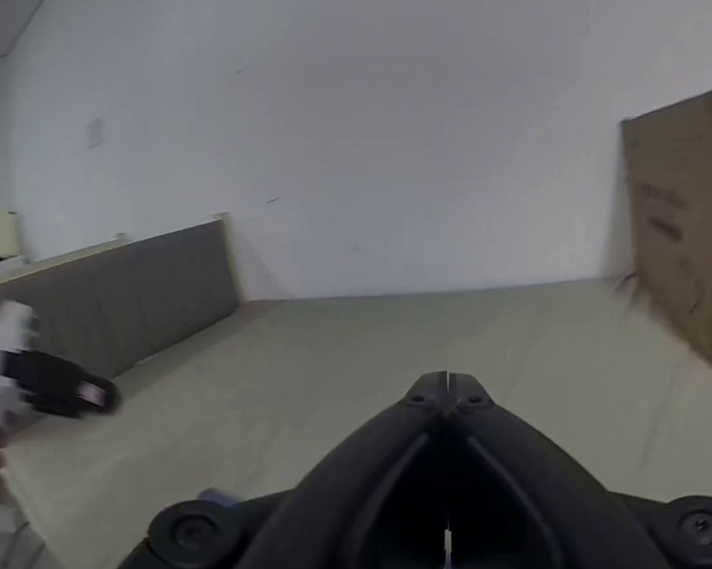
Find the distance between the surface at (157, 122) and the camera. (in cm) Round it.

157

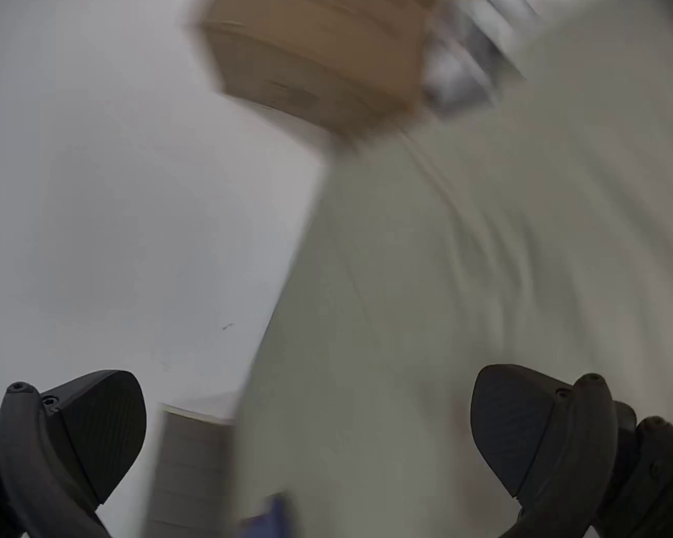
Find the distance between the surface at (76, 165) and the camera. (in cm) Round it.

80

